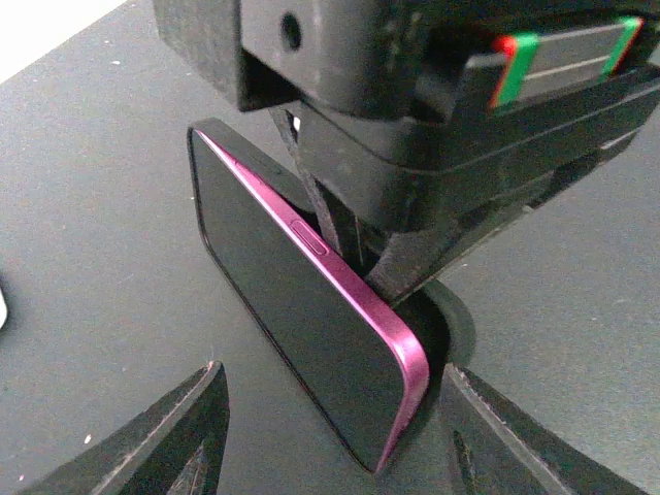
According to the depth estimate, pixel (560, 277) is 0.165 meters from the camera.
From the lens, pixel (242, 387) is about 0.173 meters away.
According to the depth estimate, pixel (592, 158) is 0.075 meters from the camera.
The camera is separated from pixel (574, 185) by 0.188 meters.
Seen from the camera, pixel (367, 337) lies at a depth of 0.107 meters.
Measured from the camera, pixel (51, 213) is 0.282 meters away.
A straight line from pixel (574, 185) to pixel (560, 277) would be 0.052 meters long.
